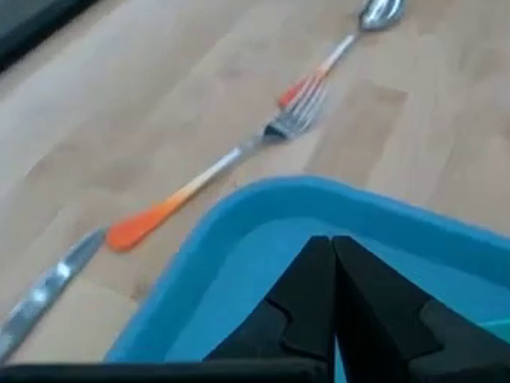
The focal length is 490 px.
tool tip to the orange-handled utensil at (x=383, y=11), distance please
410 millimetres
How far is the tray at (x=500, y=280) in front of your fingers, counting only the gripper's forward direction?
155 millimetres
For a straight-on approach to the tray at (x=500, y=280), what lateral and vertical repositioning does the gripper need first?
121 millimetres right, then 108 millimetres down
